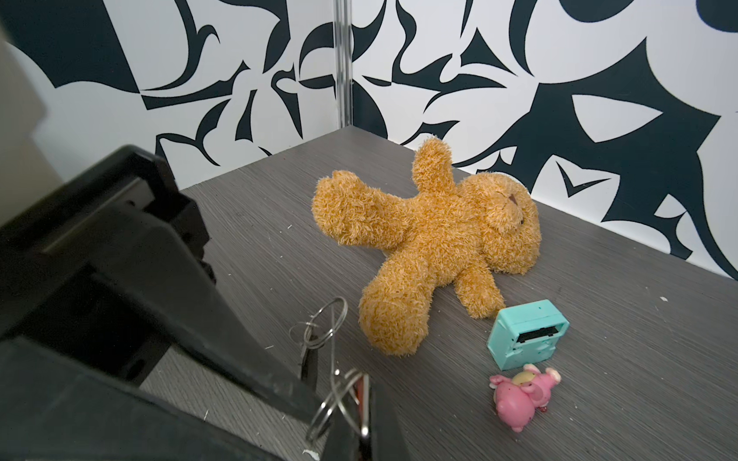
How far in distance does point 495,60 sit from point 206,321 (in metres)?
0.638

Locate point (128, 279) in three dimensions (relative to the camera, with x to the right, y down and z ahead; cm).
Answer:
(-6.6, 1.3, 8.0)

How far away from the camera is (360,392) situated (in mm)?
86

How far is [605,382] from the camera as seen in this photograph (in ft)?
1.007

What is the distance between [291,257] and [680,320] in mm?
506

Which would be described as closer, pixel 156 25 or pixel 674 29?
pixel 674 29

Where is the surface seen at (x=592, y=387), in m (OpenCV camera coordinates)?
(0.227, 0.149, 0.303)

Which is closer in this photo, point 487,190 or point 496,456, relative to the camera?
point 496,456

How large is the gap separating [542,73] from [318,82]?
52.4cm

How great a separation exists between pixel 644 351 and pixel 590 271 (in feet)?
0.379

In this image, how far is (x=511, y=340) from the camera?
11.27 inches

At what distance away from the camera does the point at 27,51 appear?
415 mm

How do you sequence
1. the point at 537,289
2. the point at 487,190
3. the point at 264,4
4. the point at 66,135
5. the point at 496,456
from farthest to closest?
the point at 264,4
the point at 66,135
the point at 537,289
the point at 487,190
the point at 496,456

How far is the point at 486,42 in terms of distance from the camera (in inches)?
21.76

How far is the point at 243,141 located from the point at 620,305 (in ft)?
2.480

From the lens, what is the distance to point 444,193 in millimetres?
390

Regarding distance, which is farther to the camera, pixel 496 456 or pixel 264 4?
pixel 264 4

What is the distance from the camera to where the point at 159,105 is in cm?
55.4

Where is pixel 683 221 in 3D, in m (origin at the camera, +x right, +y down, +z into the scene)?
(0.483, -0.012, 0.461)

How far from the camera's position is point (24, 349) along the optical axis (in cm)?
6.6

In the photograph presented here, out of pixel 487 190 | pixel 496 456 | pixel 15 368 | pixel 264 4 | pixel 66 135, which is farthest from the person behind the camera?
pixel 264 4

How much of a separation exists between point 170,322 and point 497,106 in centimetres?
64.2

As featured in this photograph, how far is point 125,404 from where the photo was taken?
7.0cm
